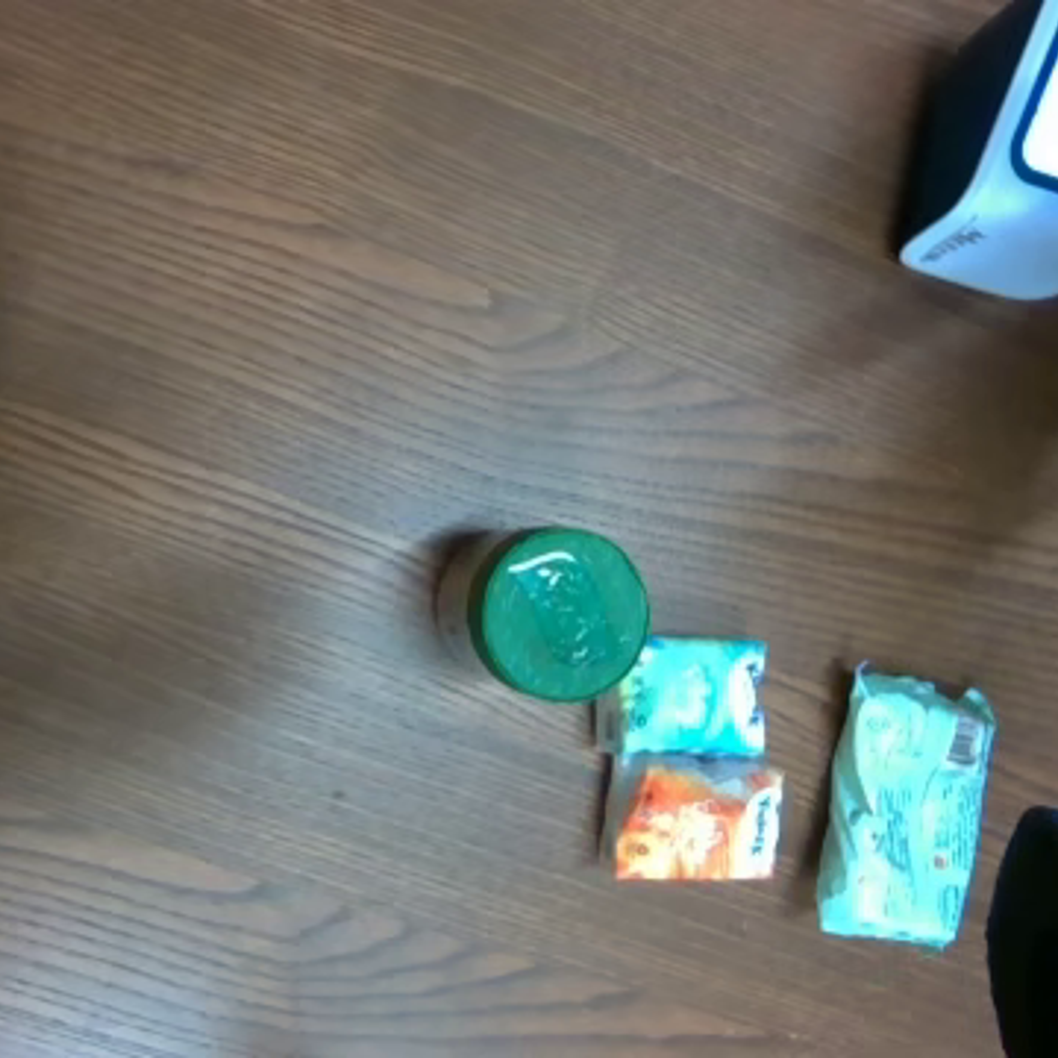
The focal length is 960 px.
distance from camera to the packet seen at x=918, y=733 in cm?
Roughly 44.5 cm.

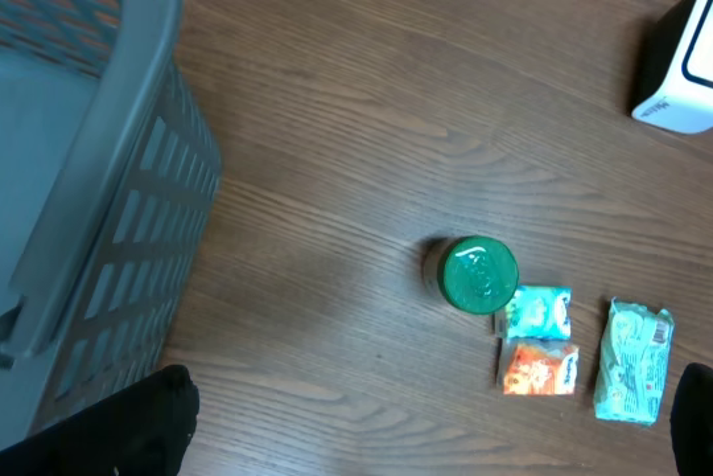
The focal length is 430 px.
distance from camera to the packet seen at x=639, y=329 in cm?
Roughly 44.5 cm.

